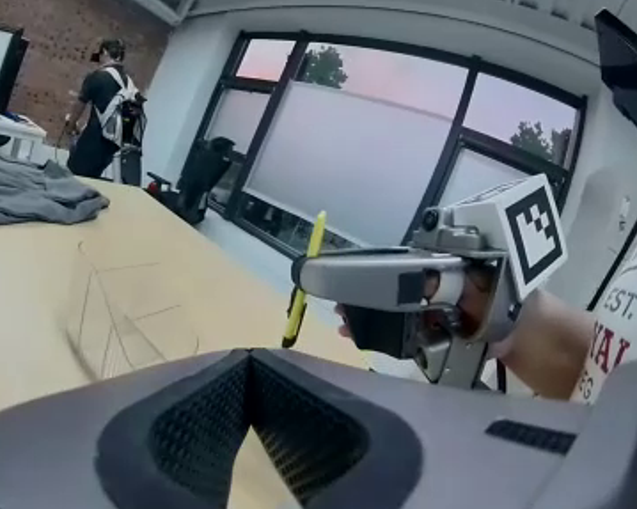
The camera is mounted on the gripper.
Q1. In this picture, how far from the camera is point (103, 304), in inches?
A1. About 7.7 in.

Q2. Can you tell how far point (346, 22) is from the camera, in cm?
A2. About 201.8 cm.

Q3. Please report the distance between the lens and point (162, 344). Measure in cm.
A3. About 24.0 cm.

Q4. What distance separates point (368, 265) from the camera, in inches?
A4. About 6.5 in.

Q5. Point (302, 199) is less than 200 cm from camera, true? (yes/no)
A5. No.

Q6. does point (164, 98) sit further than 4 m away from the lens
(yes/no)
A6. No.

